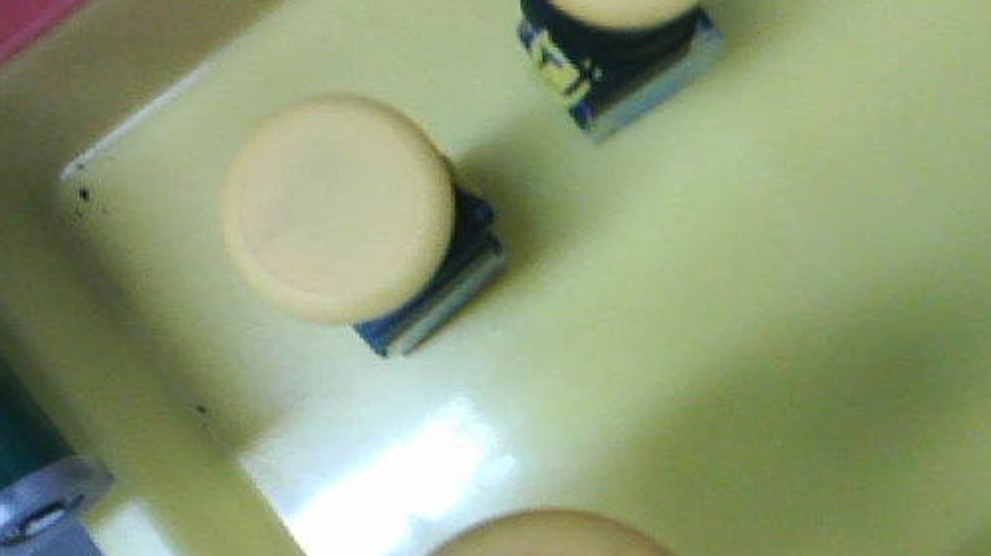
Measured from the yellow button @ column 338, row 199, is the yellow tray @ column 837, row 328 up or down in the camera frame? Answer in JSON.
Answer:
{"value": "down"}
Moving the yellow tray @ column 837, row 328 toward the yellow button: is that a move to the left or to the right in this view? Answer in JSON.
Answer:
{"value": "left"}
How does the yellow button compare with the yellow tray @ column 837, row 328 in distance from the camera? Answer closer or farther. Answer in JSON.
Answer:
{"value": "closer"}
